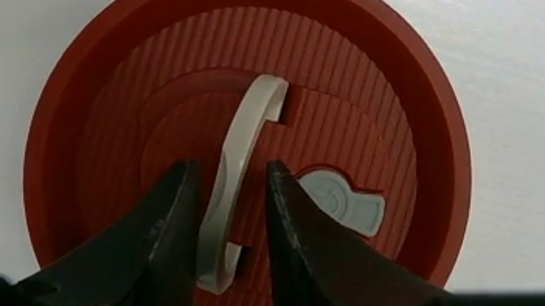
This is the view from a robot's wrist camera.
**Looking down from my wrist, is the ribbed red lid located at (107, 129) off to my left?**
yes

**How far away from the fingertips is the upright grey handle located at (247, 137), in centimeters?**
1.3

